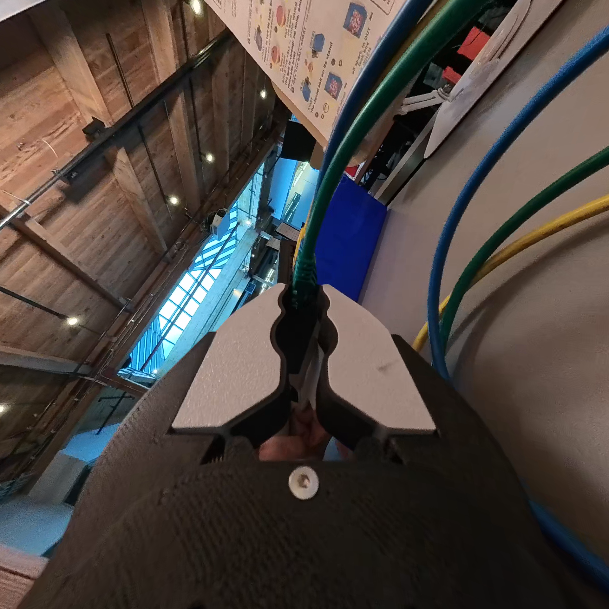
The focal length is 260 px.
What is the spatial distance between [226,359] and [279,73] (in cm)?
49.2

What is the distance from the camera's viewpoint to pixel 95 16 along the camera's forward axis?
93.55 inches

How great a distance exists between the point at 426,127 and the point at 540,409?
0.565m

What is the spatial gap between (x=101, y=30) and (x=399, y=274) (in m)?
3.992

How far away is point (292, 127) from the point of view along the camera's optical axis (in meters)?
1.734

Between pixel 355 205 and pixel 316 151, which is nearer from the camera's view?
pixel 355 205

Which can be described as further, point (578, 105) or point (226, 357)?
point (578, 105)

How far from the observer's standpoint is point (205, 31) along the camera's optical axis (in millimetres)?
3704

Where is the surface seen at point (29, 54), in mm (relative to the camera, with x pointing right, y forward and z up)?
(-2215, 2059, 2018)

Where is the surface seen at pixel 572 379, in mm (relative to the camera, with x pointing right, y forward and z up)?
(97, 93, -27)

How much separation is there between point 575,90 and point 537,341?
17.4cm

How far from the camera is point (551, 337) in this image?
4.18 inches

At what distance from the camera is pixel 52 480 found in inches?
154.48

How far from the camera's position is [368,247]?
42.8 cm

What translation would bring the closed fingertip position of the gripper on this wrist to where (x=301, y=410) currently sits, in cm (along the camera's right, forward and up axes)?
(-0.2, 5.4, -9.0)

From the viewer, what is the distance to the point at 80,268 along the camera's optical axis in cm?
324.1

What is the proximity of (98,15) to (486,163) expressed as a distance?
4.019m

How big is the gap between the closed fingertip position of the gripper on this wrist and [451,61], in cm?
196.0

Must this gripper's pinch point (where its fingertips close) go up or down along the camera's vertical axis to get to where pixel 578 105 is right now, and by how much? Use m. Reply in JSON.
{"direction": "up", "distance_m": 0.112}

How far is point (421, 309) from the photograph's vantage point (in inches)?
8.26

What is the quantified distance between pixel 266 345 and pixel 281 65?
0.482 metres

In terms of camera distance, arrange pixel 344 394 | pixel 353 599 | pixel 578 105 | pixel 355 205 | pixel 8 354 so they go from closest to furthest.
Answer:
1. pixel 353 599
2. pixel 344 394
3. pixel 578 105
4. pixel 355 205
5. pixel 8 354

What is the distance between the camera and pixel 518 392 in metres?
0.108

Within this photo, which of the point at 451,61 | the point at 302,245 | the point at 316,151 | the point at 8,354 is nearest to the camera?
the point at 302,245

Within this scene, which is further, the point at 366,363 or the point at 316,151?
the point at 316,151

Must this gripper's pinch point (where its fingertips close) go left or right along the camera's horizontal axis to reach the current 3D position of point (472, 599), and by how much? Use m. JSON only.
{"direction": "right", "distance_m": 0.025}

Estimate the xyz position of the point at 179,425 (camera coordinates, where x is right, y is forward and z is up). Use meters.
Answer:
(-0.031, 0.064, -0.030)
